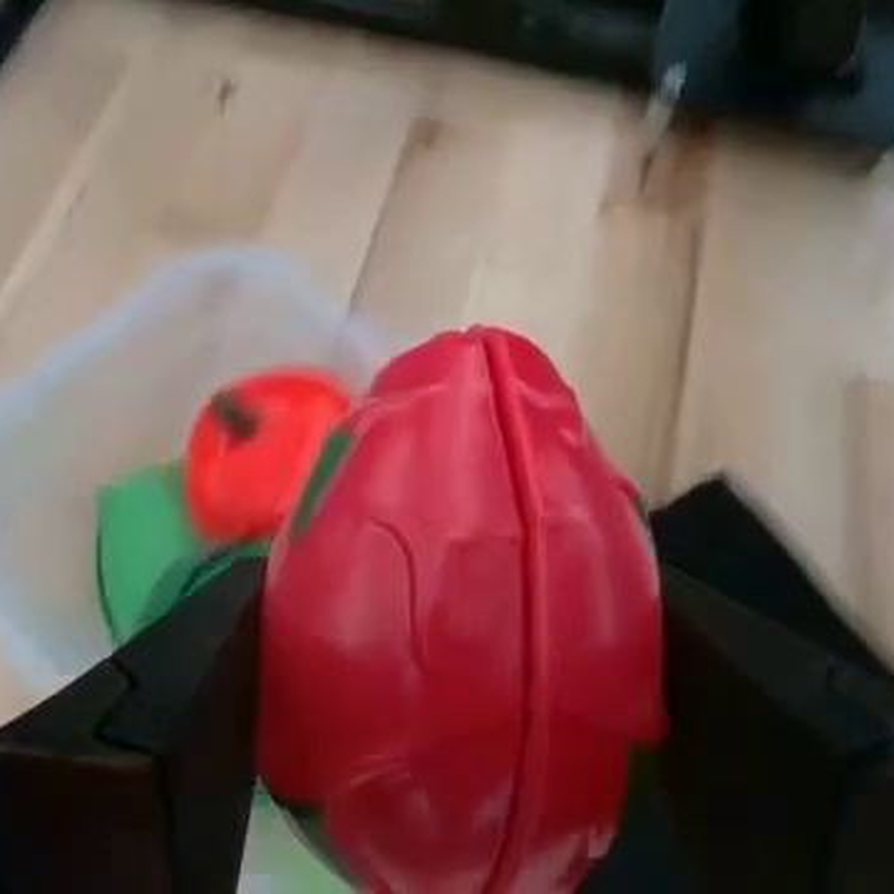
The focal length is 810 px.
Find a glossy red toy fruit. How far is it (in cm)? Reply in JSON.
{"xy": [465, 706], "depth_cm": 7.6}
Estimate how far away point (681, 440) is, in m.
0.304
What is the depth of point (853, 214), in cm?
35.2
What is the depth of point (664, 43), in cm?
35.8
